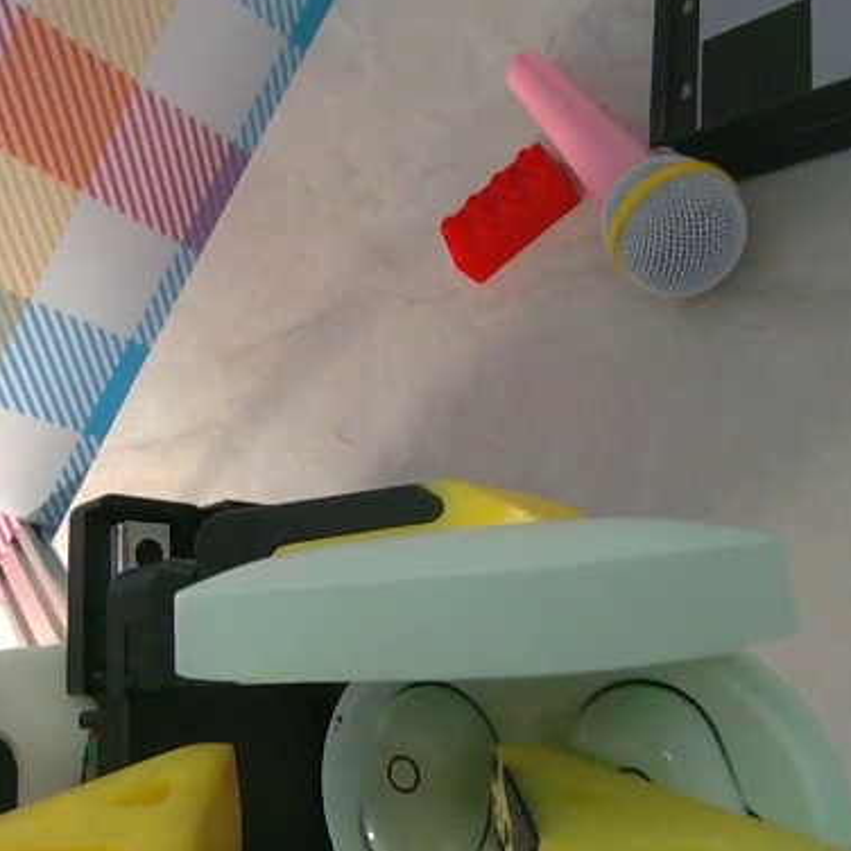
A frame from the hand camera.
Query: the 3d offset from hand to the earbud at pixel (428, 793) in hand frame
(Unit: meters) Number only. Use signs: + is right and up and forward.
Result: (+0.008, -0.008, +0.007)
Query: In the image from the wrist camera, what shift lines the gripper up on the pink toy microphone (meters)? Number only. Positive means right and up.
Result: (+0.117, +0.007)
Query: In the direction the gripper is pointing, how far off is the pink toy microphone (meters)? Number only.
Result: 0.265
